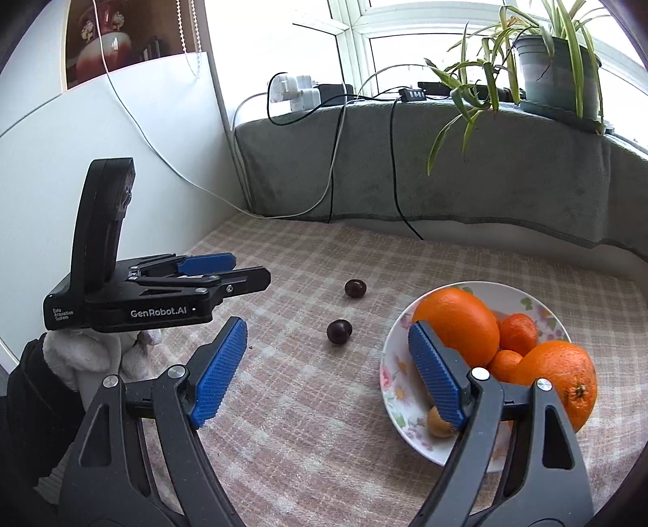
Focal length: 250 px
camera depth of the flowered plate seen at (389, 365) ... 173 mm
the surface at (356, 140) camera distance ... 339 mm
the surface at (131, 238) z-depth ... 339 mm
